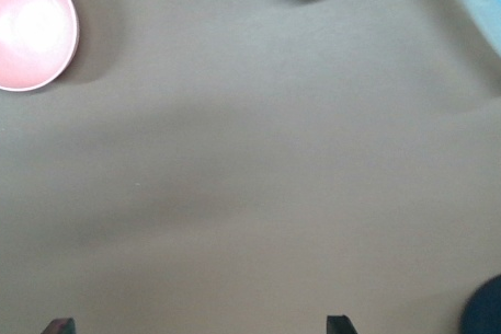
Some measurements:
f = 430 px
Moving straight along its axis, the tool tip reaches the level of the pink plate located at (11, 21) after 33.2 cm.
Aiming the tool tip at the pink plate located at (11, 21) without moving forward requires 23.2 cm left and 18.7 cm up.
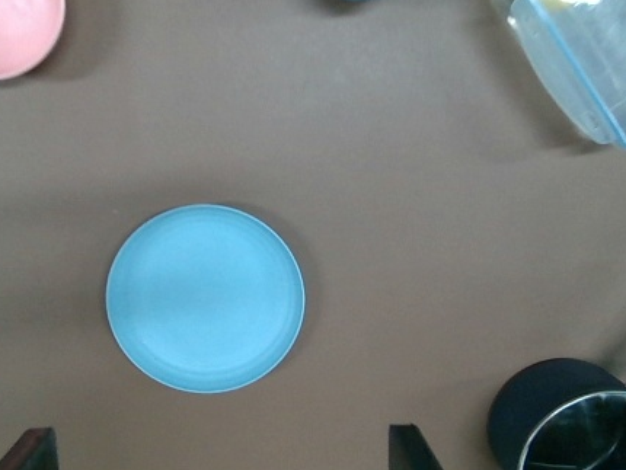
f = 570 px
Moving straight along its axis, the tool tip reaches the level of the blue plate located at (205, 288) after 42.0 cm.
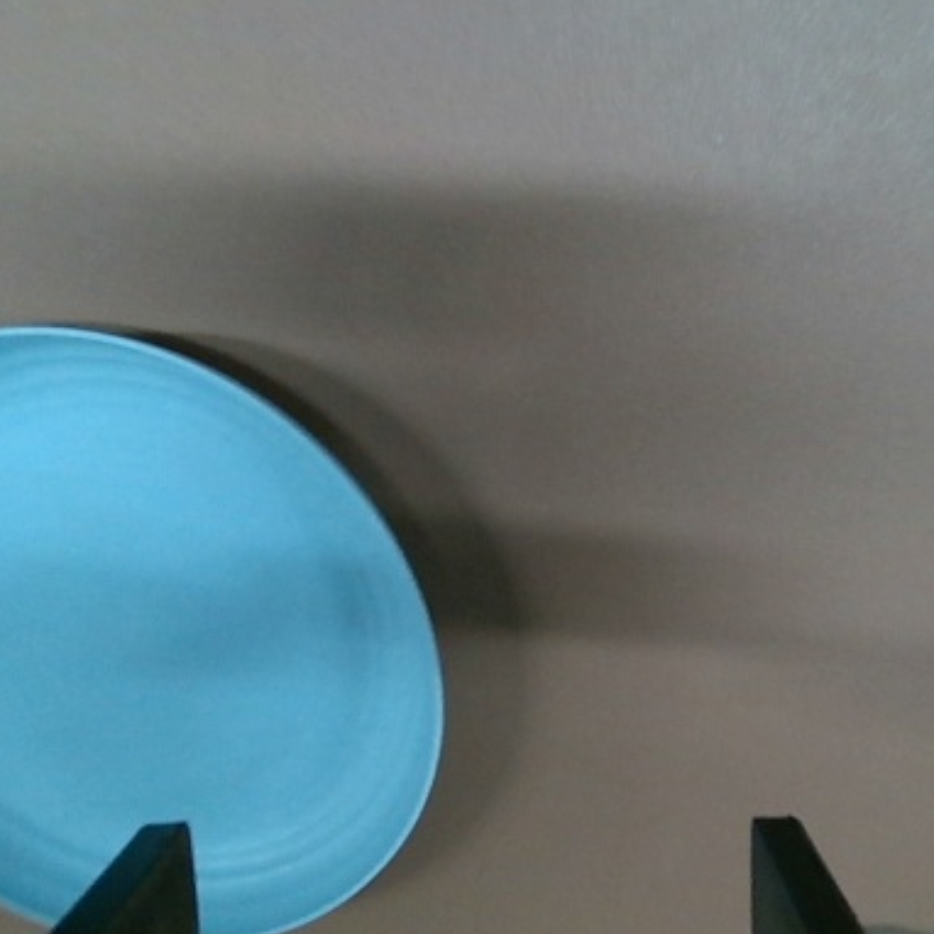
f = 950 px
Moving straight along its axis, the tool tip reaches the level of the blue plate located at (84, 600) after 12.5 cm.
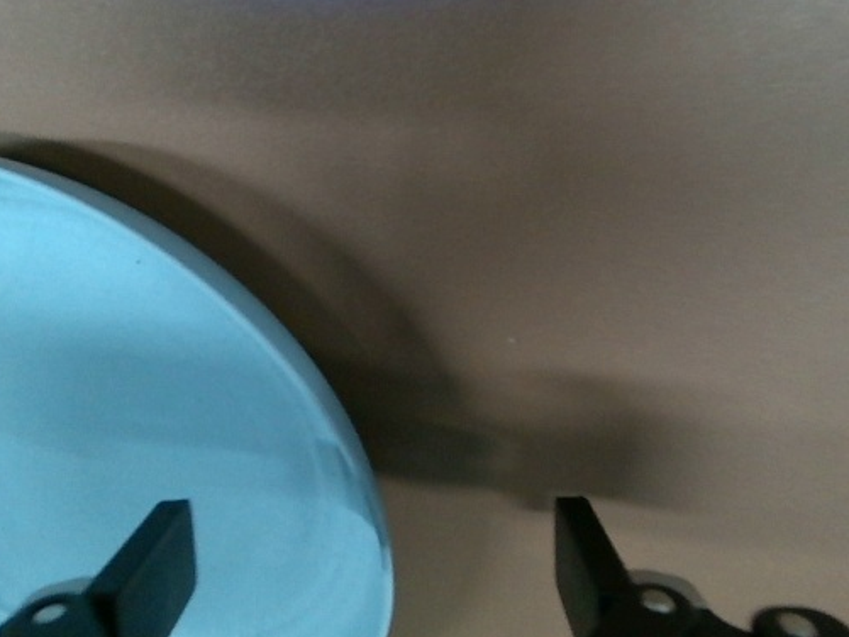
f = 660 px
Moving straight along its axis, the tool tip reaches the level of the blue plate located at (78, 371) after 1.8 cm.
